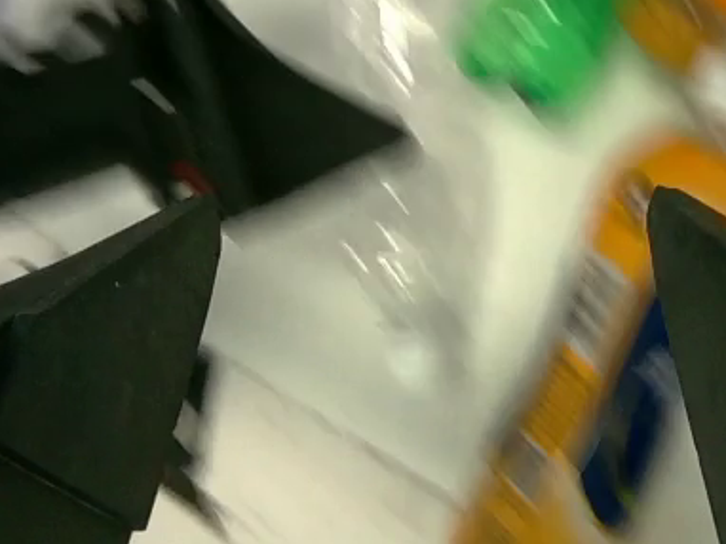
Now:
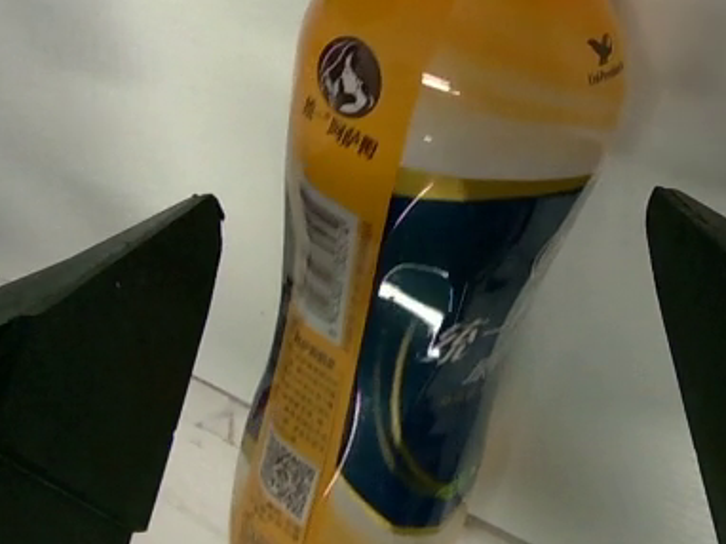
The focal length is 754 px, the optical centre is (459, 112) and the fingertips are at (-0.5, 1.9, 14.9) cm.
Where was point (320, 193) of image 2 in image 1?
[601, 256]
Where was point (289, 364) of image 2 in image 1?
[548, 378]
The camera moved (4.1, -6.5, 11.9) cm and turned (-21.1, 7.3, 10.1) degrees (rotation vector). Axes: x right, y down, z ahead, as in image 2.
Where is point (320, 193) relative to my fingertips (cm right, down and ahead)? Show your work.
Same point in image 1: (601, 256)
Lens distortion: small
With the camera's turn undone = (601, 256) rotated by (21.1, -7.3, -10.1) degrees = (501, -42)
Shift in y = -42 - 193 = -235 px
Pixels from centre = -42 - 112 = -154 px
Depth = (focal length * move down - pixels from centre * move ahead) / shift = (754 * (-6.5) - (-154) * 11.9) / (-235) = (-4901 - (-1832.6)) / (-235) = -3068.4 / (-235) = 13.1 cm
Right of the camera = (x - centre x) * depth / focal length = (320 - 459) * 13.1 / 754 = -2.4 cm
Down from the camera = (y - centre y) * depth / focal length = (193 - 112) * 13.1 / 754 = 1.4 cm
From the fingertips = (right, down, depth) - fingertips = (-2.4, 1.4, 13.1) - (-0.5, 1.9, 14.9) = (-1.9, -0.5, -1.8) cm
Between the fingers? maybe
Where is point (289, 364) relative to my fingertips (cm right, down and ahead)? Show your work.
Same point in image 1: (548, 378)
Lens distortion: small
With the camera's turn undone = (548, 378) rotated by (21.1, -7.3, -10.1) degrees = (467, 80)
Shift in y = 80 - 364 = -284 px
Pixels from centre = 80 - 112 = -32 px
Depth = (focal length * move down - pixels from centre * move ahead) / shift = (754 * (-6.5) - (-32) * 11.9) / (-284) = (-4901 - (-380.8)) / (-284) = -4520.2 / (-284) = 15.9 cm
Right of the camera = (x - centre x) * depth / focal length = (289 - 459) * 15.9 / 754 = -3.6 cm
Down from the camera = (y - centre y) * depth / focal length = (364 - 112) * 15.9 / 754 = 5.3 cm
From the fingertips = (right, down, depth) - fingertips = (-3.6, 5.3, 15.9) - (-0.5, 1.9, 14.9) = (-3.1, 3.4, 1.0) cm
Between the fingers? no
